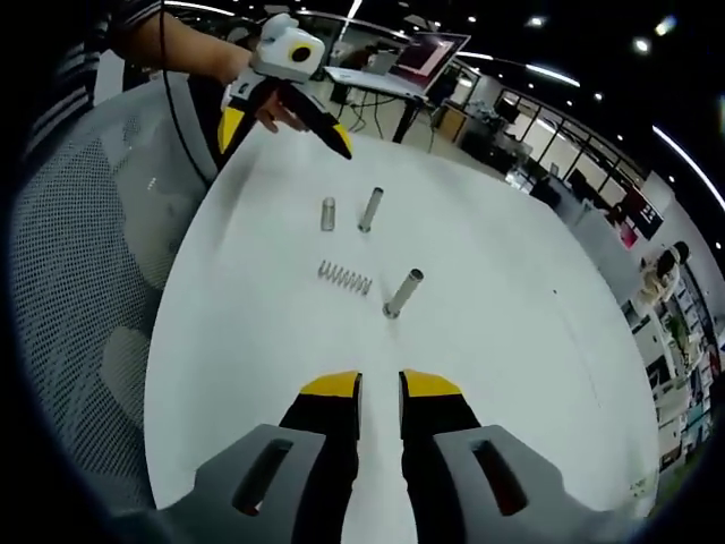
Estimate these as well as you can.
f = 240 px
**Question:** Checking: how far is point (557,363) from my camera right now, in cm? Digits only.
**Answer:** 25.1

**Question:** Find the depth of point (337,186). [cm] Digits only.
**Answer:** 34.9

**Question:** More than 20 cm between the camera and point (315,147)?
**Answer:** Yes

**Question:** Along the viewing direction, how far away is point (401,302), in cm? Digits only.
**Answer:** 20.8

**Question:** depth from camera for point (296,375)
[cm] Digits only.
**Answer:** 15.9

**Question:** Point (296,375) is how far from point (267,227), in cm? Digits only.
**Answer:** 16.5

